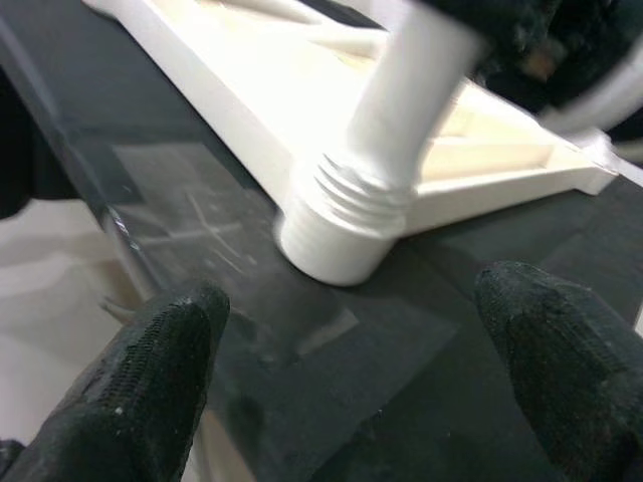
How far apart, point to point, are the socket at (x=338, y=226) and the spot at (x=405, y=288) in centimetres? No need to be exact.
6
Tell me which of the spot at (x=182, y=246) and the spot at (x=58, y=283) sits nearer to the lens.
spot at (x=182, y=246)
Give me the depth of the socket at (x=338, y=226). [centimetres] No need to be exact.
18
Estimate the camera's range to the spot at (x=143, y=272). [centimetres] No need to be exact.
17
